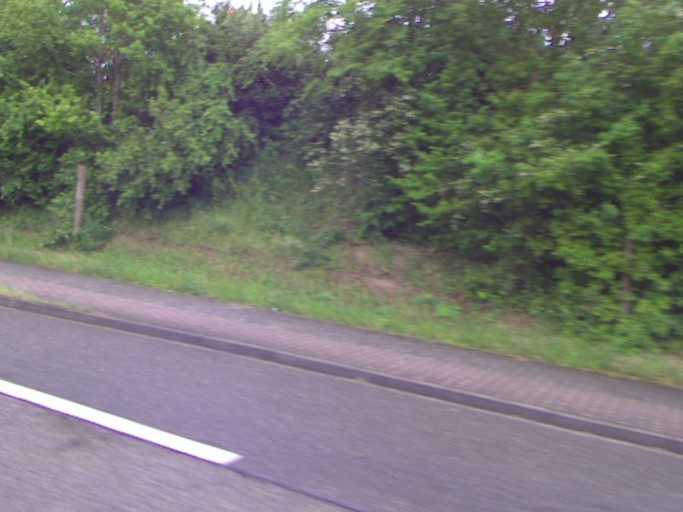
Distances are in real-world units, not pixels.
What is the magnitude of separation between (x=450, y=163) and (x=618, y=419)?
5.99m

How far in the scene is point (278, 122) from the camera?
19.3m

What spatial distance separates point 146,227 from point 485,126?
290 inches

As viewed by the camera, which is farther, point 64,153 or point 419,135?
point 64,153

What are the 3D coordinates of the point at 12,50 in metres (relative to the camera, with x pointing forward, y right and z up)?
(17.42, -8.17, 4.95)

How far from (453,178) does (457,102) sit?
5.63 feet

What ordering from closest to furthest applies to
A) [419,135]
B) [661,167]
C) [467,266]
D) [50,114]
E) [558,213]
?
[661,167]
[558,213]
[419,135]
[467,266]
[50,114]

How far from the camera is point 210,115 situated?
1588 centimetres

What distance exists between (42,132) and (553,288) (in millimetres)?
11845

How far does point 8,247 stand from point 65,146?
353cm

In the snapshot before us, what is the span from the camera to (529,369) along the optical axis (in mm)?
9951

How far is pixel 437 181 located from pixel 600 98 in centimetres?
284

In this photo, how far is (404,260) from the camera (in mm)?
13992

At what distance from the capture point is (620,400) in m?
8.77

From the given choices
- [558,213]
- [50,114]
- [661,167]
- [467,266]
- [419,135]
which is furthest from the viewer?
[50,114]

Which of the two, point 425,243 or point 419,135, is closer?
point 419,135

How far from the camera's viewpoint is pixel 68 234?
15111 mm

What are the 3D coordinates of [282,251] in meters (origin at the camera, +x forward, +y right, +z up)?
(14.51, -1.18, 0.09)

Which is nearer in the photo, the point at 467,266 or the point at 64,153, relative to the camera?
the point at 467,266

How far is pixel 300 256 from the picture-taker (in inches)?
562

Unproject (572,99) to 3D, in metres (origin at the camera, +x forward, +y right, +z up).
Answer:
(11.36, 3.30, 2.20)

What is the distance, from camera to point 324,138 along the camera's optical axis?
654 inches

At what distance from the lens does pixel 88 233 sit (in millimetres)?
15066
